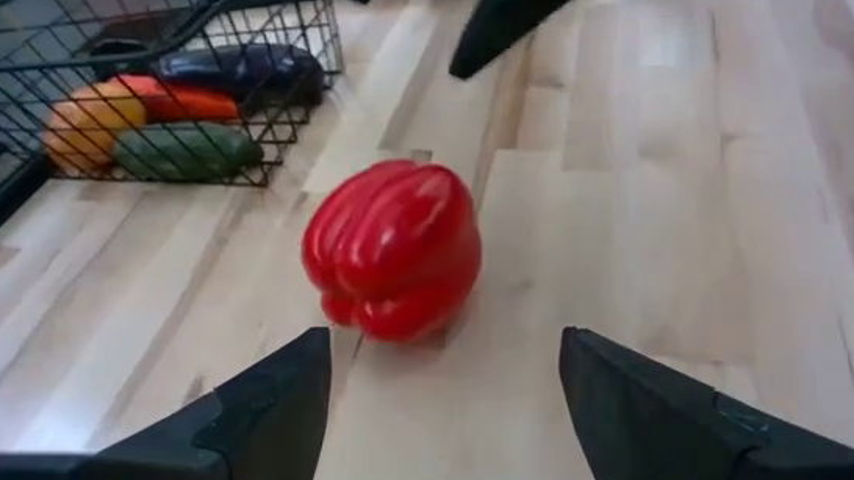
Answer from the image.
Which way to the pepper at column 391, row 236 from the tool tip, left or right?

Left

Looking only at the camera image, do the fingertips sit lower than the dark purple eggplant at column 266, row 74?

Yes

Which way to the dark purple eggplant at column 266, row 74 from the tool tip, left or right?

Left

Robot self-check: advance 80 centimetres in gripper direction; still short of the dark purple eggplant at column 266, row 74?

No

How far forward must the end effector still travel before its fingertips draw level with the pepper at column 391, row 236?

9.9 centimetres

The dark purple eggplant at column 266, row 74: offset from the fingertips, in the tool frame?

12.5 centimetres left, 5.7 centimetres up, 35.4 centimetres forward

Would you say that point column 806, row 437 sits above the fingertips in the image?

No

